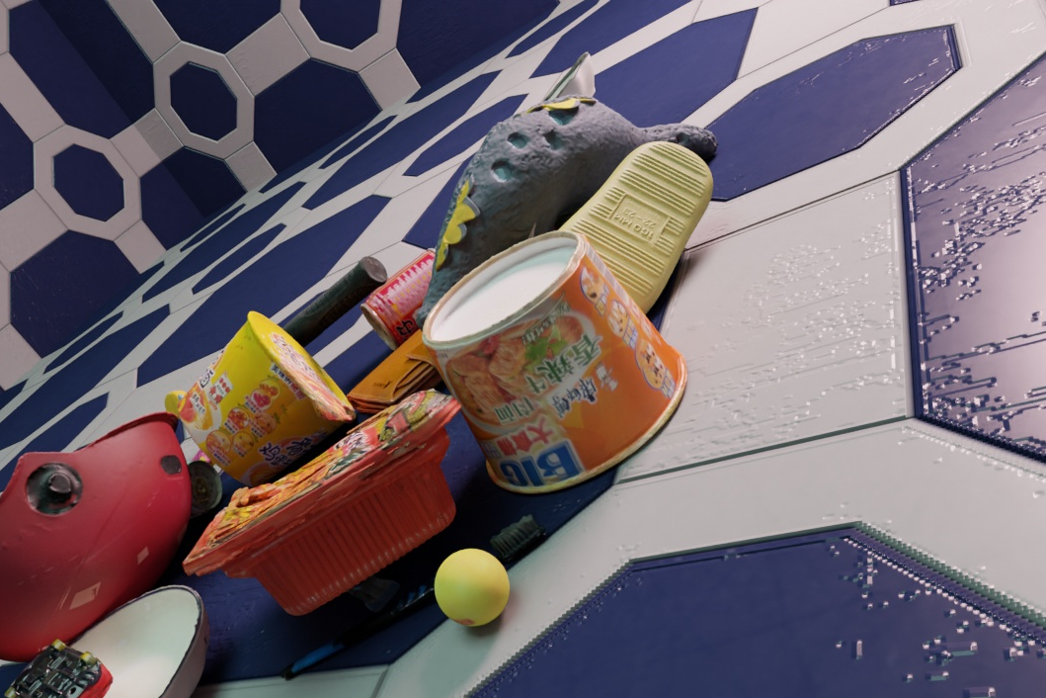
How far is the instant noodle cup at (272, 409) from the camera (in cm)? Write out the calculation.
Opposite edges: (248, 313), (354, 420)
Physical size ≈ 13.8 cm
Size in the image = √((354 - 248)² + (420 - 313)²) = 151 px
Focal length ≈ 910 px
Depth = focal length × physical size / size in the image = 910 × 13.8 / 151 = 83.2 cm
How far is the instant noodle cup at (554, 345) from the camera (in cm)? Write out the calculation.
Opposite edges: (501, 252), (616, 465)
Physical size ≈ 15.7 cm
Size in the image = √((616 - 501)² + (465 - 252)²) = 242 px
Depth = focal length × physical size / size in the image = 910 × 15.7 / 242 = 59.0 cm
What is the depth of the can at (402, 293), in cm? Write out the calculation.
Opposite edges: (363, 316), (435, 252)
Physical size ≈ 9.7 cm
Size in the image = √((435 - 363)² + (316 - 252)²) = 96 px
Depth = focal length × physical size / size in the image = 910 × 9.7 / 96 = 91.9 cm
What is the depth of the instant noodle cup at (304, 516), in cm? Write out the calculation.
Opposite edges: (183, 564), (459, 411)
Physical size ≈ 20.1 cm
Size in the image = √((459 - 183)² + (564 - 411)²) = 316 px
Depth = focal length × physical size / size in the image = 910 × 20.1 / 316 = 57.9 cm
